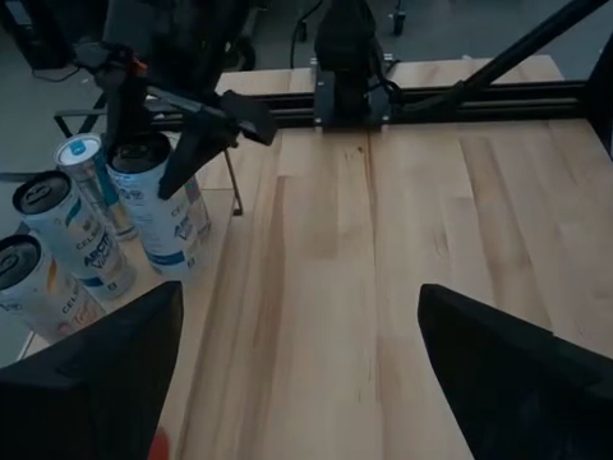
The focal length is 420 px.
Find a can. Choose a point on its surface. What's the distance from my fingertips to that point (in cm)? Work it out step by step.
Where the fingertips would meet: at (313, 306), depth ~ 11.0 cm
Can: at (21, 276), depth ~ 31.7 cm
Forward = object depth - fingertip depth = 31.7 - 11.0 = 20.7 cm
Right of the fingertips ~ -20.6 cm
Down from the fingertips ~ 1.4 cm
Distance = sqrt(forward**2 + right**2 + down**2) = sqrt(20.7**2 + (-20.6)**2 + 1.4**2) = 29.2 cm
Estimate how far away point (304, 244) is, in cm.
55.2
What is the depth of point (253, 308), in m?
0.501
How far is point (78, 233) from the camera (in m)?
0.389
